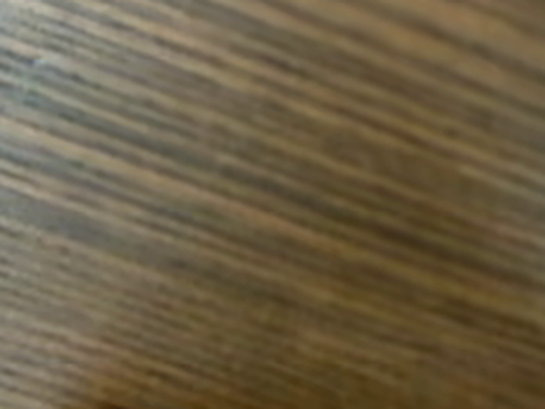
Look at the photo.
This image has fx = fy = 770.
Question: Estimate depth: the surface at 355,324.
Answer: It's roughly 9.3 centimetres from the lens.

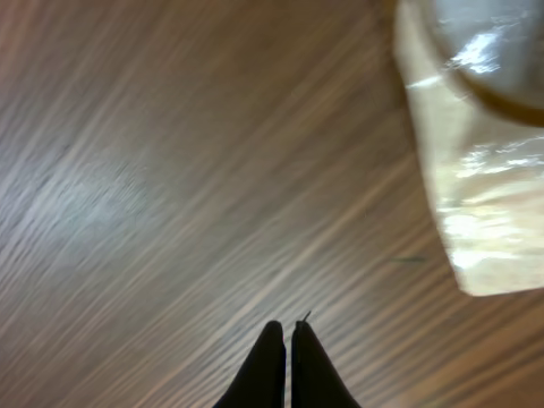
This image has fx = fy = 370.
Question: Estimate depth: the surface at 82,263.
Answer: It's roughly 15.6 centimetres from the lens.

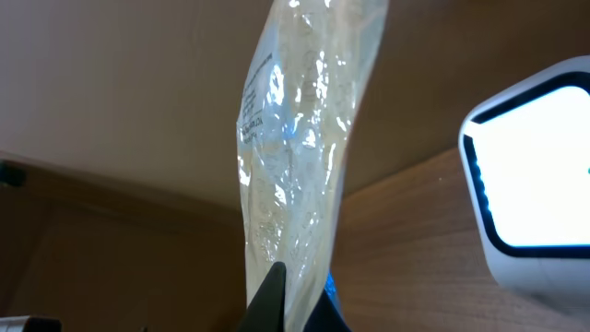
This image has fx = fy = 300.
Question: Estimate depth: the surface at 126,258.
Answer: It's roughly 78.7 centimetres from the lens.

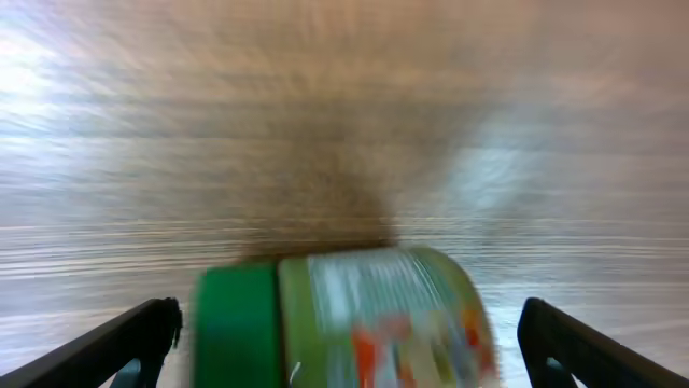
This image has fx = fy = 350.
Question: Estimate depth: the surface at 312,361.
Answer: It's roughly 8.9 centimetres from the lens.

